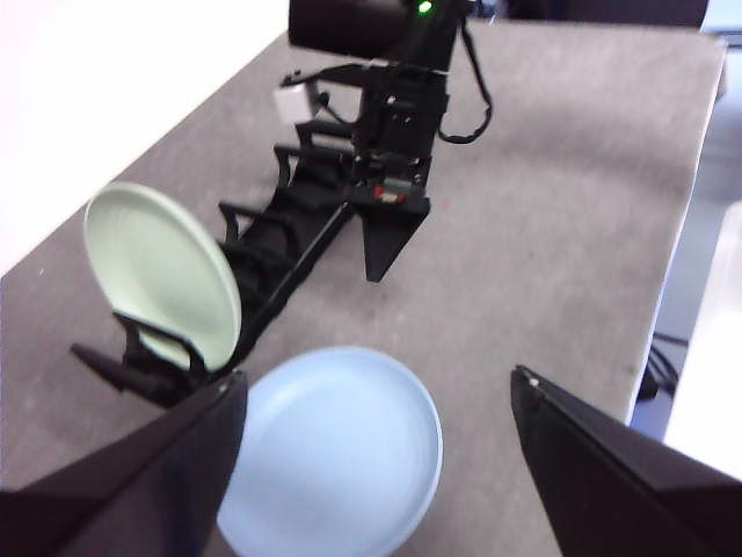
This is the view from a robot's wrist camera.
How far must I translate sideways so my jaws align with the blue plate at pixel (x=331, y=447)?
4.4 cm to the left.
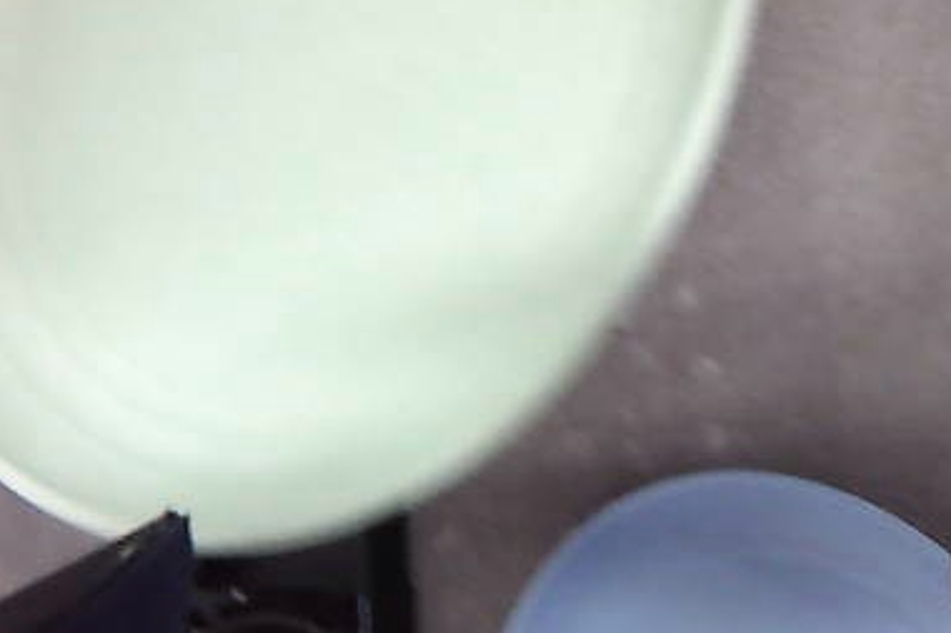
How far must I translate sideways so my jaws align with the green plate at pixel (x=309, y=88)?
5.8 cm to the left.
